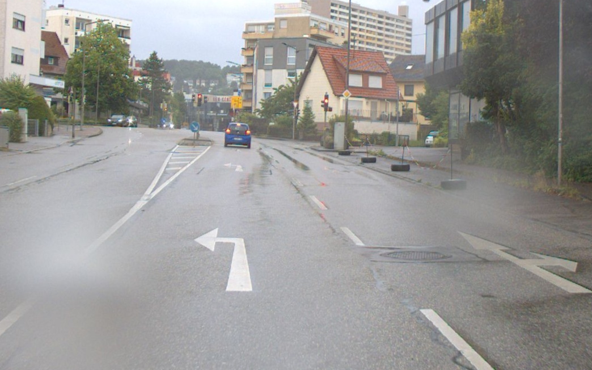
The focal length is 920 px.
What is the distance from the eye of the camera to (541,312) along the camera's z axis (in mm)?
7529

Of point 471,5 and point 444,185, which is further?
point 471,5

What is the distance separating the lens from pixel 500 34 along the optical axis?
31.6 m

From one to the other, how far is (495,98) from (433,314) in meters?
28.1

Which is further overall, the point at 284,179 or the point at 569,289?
the point at 284,179

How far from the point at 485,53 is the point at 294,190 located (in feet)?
40.3

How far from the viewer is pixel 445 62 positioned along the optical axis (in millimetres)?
44931

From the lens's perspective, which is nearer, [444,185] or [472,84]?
[444,185]

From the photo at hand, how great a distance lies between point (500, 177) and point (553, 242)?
1383 centimetres

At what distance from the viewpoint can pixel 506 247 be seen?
11348mm

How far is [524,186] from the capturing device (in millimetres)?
22356

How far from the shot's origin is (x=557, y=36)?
2249cm

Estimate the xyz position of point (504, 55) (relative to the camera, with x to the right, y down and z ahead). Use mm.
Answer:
(6575, -3884, 28741)

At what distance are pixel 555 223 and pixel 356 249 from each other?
15.2 feet

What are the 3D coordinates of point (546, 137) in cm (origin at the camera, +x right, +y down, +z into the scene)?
(785, -141, 2865)

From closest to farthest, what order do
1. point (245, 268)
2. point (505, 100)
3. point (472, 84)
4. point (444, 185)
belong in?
point (245, 268)
point (444, 185)
point (472, 84)
point (505, 100)

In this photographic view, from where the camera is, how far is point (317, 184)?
72.8 ft

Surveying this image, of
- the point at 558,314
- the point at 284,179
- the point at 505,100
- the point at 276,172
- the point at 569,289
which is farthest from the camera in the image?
the point at 505,100

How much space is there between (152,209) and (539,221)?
630cm

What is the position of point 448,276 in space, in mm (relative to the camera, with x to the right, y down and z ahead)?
(1530, 872, 9291)

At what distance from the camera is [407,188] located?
21994 mm

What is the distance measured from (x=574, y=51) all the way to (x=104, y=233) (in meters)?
14.7

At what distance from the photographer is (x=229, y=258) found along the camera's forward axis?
1010 centimetres
